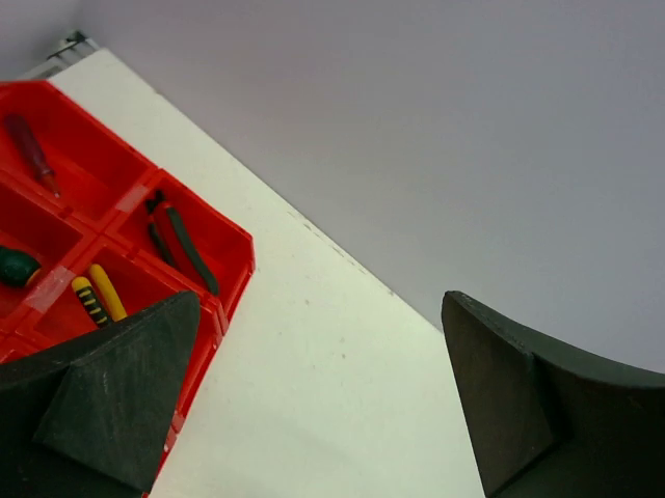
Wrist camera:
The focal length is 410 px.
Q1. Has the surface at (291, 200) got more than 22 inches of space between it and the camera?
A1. Yes.

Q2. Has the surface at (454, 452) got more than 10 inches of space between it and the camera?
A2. Yes.

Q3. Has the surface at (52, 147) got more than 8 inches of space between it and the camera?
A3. Yes.

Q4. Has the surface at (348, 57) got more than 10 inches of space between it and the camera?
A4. Yes.

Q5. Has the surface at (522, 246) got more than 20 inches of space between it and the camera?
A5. Yes.

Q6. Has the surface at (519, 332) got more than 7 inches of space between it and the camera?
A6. No.

